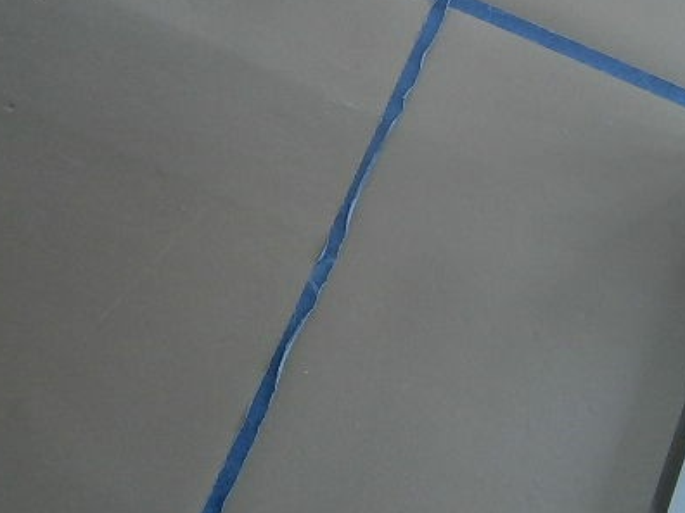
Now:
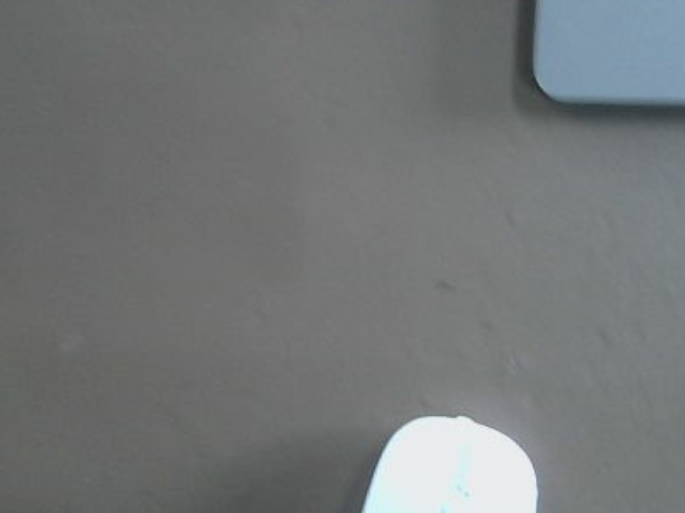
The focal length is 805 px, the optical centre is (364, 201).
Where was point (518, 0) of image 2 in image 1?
[667, 462]
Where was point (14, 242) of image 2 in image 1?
[309, 502]
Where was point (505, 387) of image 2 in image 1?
out of view
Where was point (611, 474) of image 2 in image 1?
out of view
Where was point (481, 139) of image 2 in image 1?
out of view
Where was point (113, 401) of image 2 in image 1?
out of view
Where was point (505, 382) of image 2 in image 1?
out of view
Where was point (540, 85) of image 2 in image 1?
out of view
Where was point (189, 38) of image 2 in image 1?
[461, 414]
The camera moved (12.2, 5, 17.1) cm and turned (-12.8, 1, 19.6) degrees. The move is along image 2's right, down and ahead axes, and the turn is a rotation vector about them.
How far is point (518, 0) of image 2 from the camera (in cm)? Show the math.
In image 1: (667, 462)
Lens distortion: small
Without the rotation = (667, 462) rotated by (12.8, -1, -19.6) degrees = (680, 168)
Disparity in y = 168 − 0 = 168 px
Pixels from centre = 168 − 201 = -33 px
Depth = (focal length × move down − pixels from centre × move ahead) ÷ disparity = (805 × 5 − (-33) × 17.1) ÷ 168 = (4025 − (-564.3)) ÷ 168 = 4589.3 ÷ 168 = 27.3 cm
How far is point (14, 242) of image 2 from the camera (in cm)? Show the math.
In image 1: (309, 502)
Lens distortion: small
Without the rotation = (309, 502) rotated by (12.8, -1, -19.6) degrees = (368, 316)
Disparity in x = 368 − 14 = 354 px
Pixels from centre = 368 − 364 = 4 px
Depth = (focal length × move right − pixels from centre × move ahead) ÷ disparity = (805 × 12.2 − 4 × 17.1) ÷ 354 = (9821 − 68.4) ÷ 354 = 9752.6 ÷ 354 = 27.5 cm
